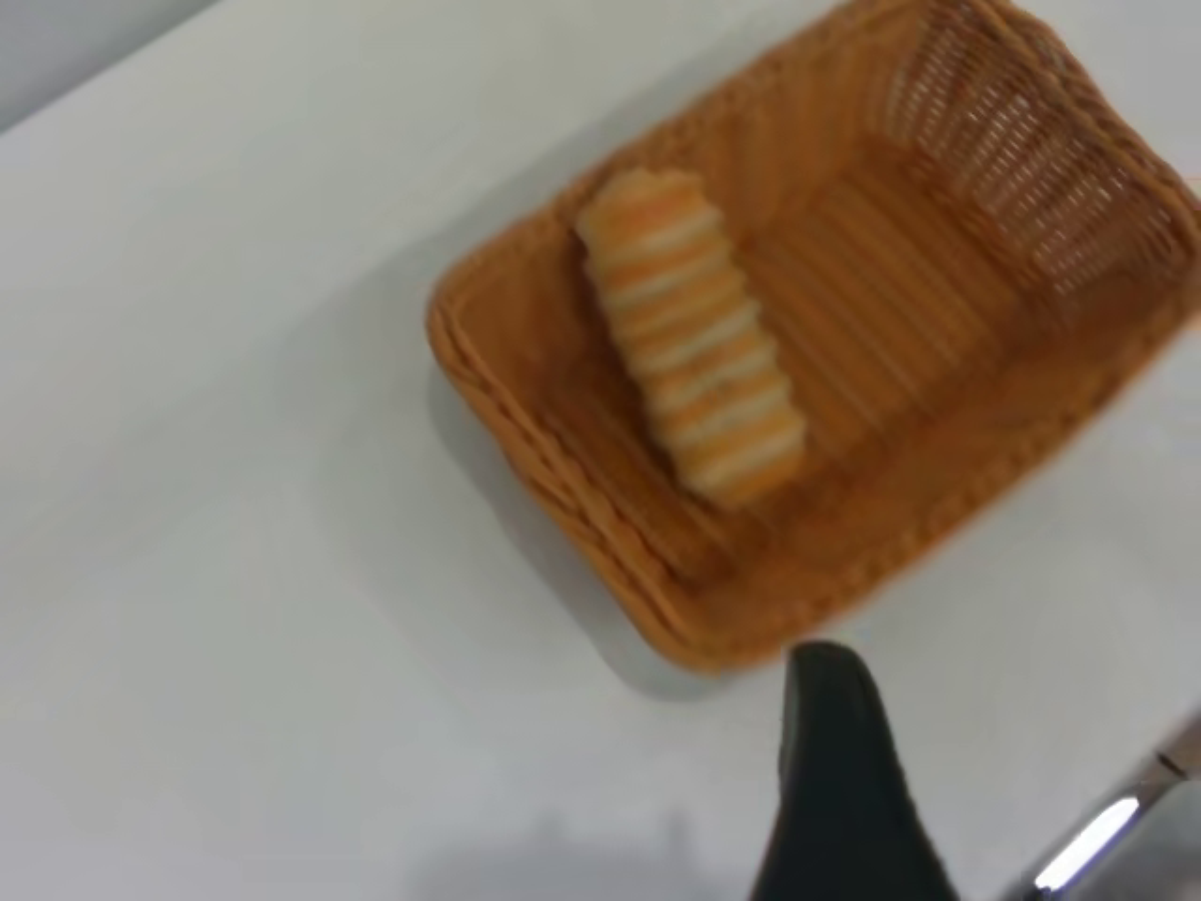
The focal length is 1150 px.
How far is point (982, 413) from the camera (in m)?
0.516
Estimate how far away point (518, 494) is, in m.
0.528
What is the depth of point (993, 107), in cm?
52.7
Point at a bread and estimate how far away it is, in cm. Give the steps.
Pixel: (691, 335)
Endpoints: (624, 174), (758, 496)
Size in the image = √((758 - 624)² + (496 - 174)²) = 349 px
Actual size ≈ 14.6 cm
Distance = focal length · actual size / size in the image = 1150 · 14.6 / 349 = 48.1 cm
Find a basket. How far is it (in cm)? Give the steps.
Pixel: (545, 404)
Endpoints: (550, 512), (1105, 102)
Size in the image = √((1105 - 550)² + (512 - 102)²) = 690 px
Actual size ≈ 29.6 cm
Distance = focal length · actual size / size in the image = 1150 · 29.6 / 690 = 49.3 cm
